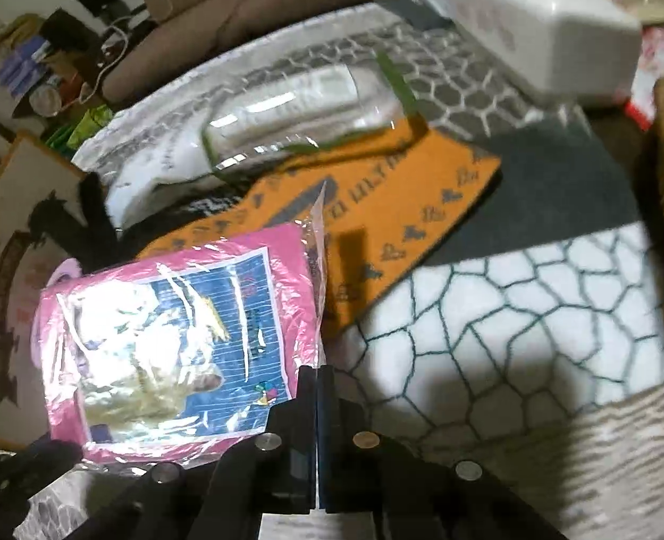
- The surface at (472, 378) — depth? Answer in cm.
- 14.2 cm
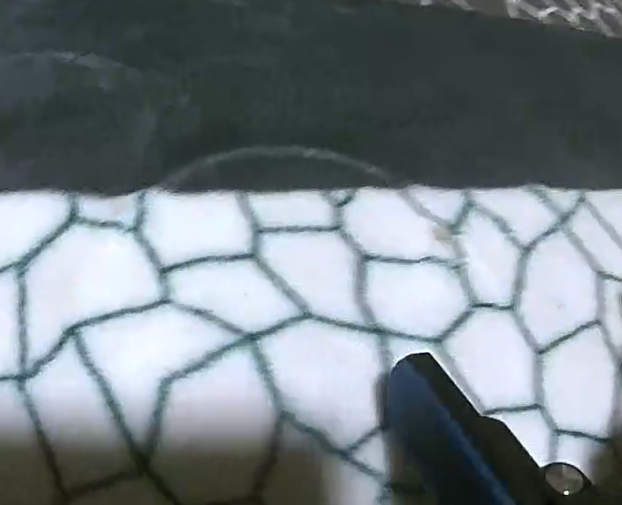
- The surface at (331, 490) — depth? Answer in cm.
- 11.4 cm
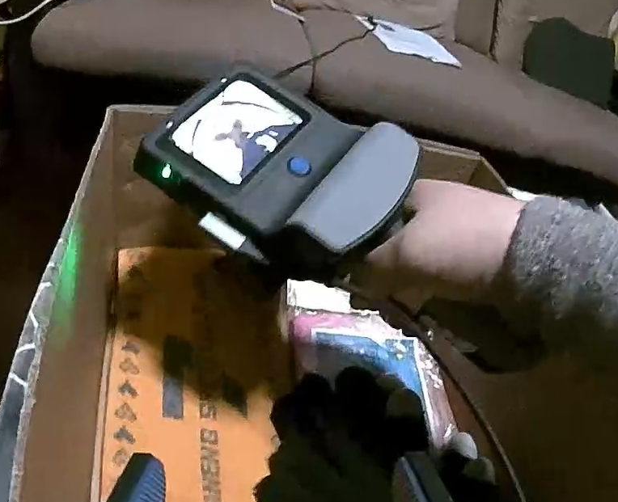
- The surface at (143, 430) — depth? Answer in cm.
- 27.3 cm
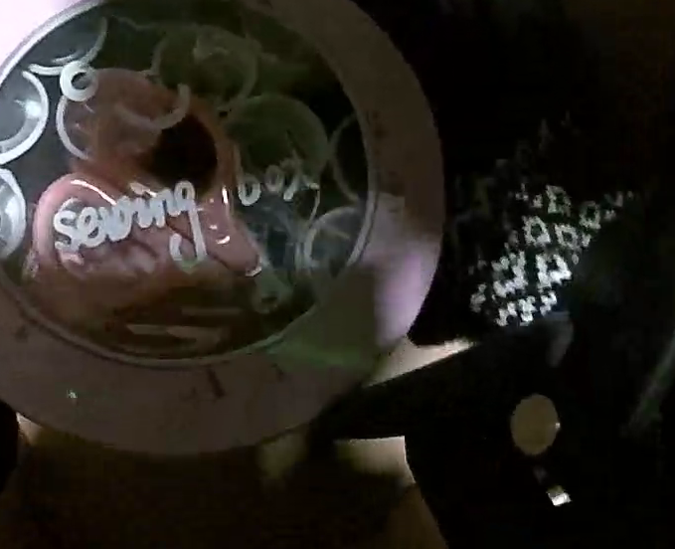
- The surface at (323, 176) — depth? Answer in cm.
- 12.3 cm
